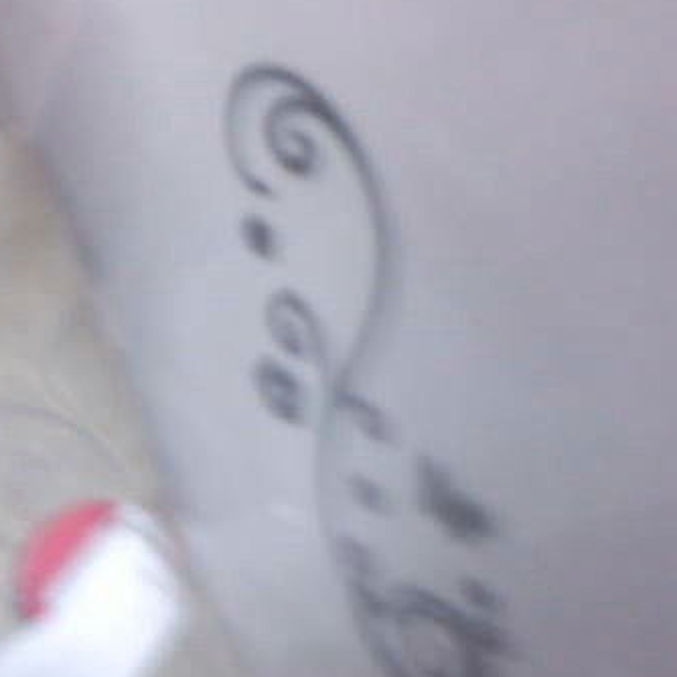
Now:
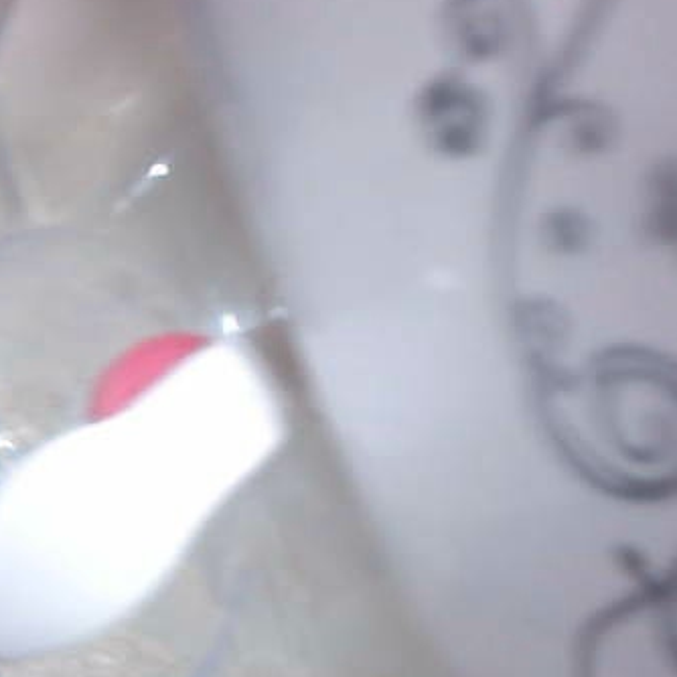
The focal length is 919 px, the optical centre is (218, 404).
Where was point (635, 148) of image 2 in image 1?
[405, 446]
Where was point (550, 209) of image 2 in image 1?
[353, 475]
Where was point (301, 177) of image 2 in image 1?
[174, 407]
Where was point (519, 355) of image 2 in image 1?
[344, 581]
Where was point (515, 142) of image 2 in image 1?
[325, 421]
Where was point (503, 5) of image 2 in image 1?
[307, 320]
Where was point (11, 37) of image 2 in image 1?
out of view
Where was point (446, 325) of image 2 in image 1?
[290, 546]
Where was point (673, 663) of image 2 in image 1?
out of view
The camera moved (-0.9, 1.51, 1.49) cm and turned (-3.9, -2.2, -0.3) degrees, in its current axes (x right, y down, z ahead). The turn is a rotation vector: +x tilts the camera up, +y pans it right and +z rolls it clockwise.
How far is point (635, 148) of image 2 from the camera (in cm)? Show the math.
Same point in image 1: (405, 446)
Lens distortion: small
With the camera's turn undone = (405, 446) rotated by (3.9, 2.2, 0.3) degrees = (442, 385)
Disparity in y = 385 - 148 = 237 px
Pixels from centre = 385 - 404 = -19 px
Depth = (focal length * move down - pixels from centre * move ahead) / disparity = (919 * 1.51 - (-19) * 1.49) / 237 = (1387.69 - (-28.31)) / 237 = 1416 / 237 = 6.0 cm
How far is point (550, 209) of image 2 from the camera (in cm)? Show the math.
Same point in image 1: (353, 475)
Lens distortion: small
With the camera's turn undone = (353, 475) rotated by (3.9, 2.2, 0.3) degrees = (389, 413)
Disparity in y = 413 - 209 = 204 px
Pixels from centre = 413 - 404 = 9 px
Depth = (focal length * move down - pixels from centre * move ahead) / disparity = (919 * 1.51 - 9 * 1.49) / 204 = (1387.69 - 13.41) / 204 = 1374.28 / 204 = 6.7 cm
